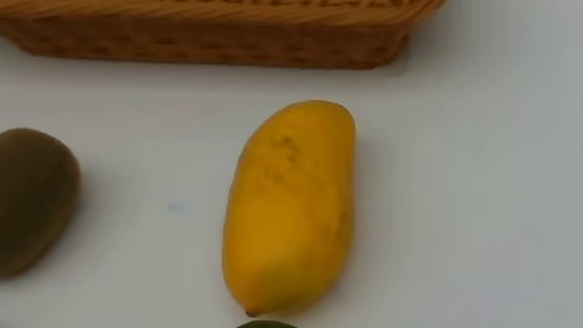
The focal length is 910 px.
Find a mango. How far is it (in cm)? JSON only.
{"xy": [289, 202], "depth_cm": 40.7}
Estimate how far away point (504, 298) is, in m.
0.432
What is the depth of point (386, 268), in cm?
44.3
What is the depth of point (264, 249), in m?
0.397
